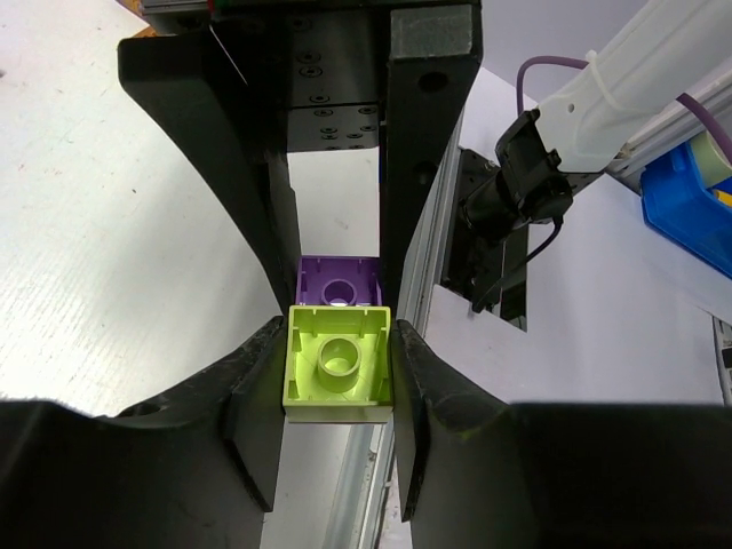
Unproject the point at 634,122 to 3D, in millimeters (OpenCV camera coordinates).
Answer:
(207, -117, 333)

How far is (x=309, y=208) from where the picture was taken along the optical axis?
42.2 cm

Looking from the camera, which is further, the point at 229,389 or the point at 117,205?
the point at 117,205

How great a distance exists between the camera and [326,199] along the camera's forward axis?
43.7 cm

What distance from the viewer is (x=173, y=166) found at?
375 millimetres

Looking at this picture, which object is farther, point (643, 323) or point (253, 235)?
point (643, 323)

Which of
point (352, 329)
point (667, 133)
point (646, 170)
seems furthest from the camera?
point (646, 170)

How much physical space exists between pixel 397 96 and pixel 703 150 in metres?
0.773

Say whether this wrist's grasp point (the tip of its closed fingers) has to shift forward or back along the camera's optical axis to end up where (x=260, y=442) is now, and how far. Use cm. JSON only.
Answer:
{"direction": "back", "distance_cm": 5.0}

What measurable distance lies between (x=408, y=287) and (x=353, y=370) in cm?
31.4

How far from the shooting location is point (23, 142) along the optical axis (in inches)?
12.90

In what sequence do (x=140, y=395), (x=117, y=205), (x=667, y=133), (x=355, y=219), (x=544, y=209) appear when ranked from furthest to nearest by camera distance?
(x=667, y=133) > (x=355, y=219) > (x=544, y=209) > (x=117, y=205) > (x=140, y=395)

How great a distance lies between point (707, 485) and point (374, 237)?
16.49 inches

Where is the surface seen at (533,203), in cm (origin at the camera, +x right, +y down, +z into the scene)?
(16.1, -6.9, 41.0)

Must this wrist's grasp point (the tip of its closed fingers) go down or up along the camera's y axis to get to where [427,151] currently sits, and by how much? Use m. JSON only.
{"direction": "up", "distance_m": 0.053}

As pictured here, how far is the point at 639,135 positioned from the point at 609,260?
8.49 inches

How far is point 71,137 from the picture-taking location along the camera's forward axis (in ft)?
1.133

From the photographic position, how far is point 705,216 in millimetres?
666

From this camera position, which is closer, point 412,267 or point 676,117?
point 412,267

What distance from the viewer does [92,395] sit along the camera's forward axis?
11.27 inches

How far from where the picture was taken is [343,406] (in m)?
0.129

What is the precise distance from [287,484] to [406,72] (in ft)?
0.979

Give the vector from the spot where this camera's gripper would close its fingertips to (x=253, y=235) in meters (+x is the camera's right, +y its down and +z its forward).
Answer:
(-0.030, -0.032, 0.003)

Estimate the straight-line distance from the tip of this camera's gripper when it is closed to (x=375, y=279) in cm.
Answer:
3.1

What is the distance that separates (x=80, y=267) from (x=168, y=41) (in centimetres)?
26.5

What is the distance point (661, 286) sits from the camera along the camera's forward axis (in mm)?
660

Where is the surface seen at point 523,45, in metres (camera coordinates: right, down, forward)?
(0.231, -0.326, 0.620)
